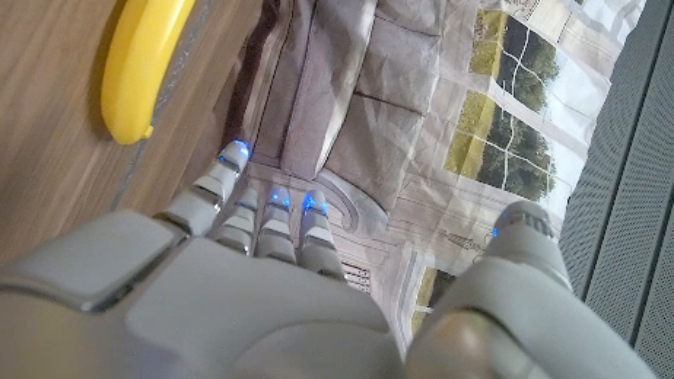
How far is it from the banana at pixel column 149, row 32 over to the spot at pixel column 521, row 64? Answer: 29.1 inches
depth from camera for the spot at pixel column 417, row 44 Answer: 26.3 inches
